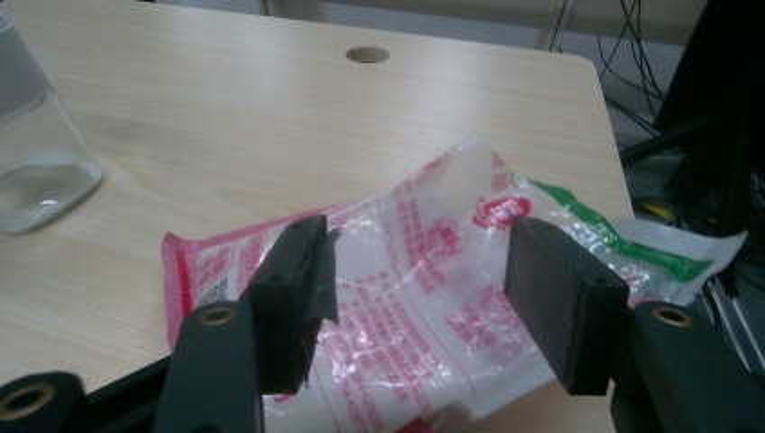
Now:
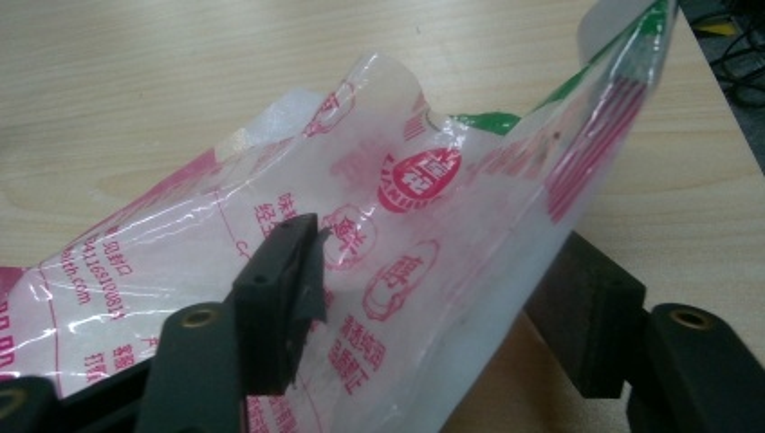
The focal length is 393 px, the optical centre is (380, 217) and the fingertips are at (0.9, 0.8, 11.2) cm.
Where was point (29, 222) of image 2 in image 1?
[159, 203]
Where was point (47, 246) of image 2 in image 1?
[177, 226]
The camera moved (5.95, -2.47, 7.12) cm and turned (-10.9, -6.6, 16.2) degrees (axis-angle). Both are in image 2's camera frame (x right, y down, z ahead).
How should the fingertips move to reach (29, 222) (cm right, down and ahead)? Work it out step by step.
In image 1: (159, 203)
Lens distortion: small
With the camera's turn undone = (159, 203) rotated by (10.9, 6.6, -16.2) degrees = (207, 185)
Parallax in x = 207 - 29 = 178 px
Pixels from centre = 207 - 380 = -173 px
Depth = (focal length * move right - pixels from centre * move ahead) / parallax = (393 * 5.95 - (-173) * 7.12) / 178 = (2338.35 - (-1231.76)) / 178 = 3570.11 / 178 = 20.1 cm
Right of the camera ~ -18.1 cm
Down from the camera ~ 0.3 cm
Offset = (right, down, depth) - fingertips = (-18.1, 0.3, 20.1) - (0.9, 0.8, 11.2) = (-19.0, -0.5, 8.9) cm
Between the fingers? no
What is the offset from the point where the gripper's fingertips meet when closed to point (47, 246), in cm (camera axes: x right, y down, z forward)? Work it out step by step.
In image 1: (177, 226)
Lens distortion: small
With the camera's turn undone = (177, 226) rotated by (10.9, 6.6, -16.2) degrees = (230, 201)
Parallax in x = 230 - 47 = 183 px
Pixels from centre = 230 - 380 = -150 px
Depth = (focal length * move right - pixels from centre * move ahead) / parallax = (393 * 5.95 - (-150) * 7.12) / 183 = (2338.35 - (-1068)) / 183 = 3406.35 / 183 = 18.6 cm
Right of the camera = (x - centre x) * depth / focal length = (47 - 380) * 18.6 / 393 = -15.8 cm
Down from the camera = (y - centre y) * depth / focal length = (246 - 217) * 18.6 / 393 = 1.4 cm
Offset = (right, down, depth) - fingertips = (-15.8, 1.4, 18.6) - (0.9, 0.8, 11.2) = (-16.7, 0.6, 7.4) cm
Between the fingers? no
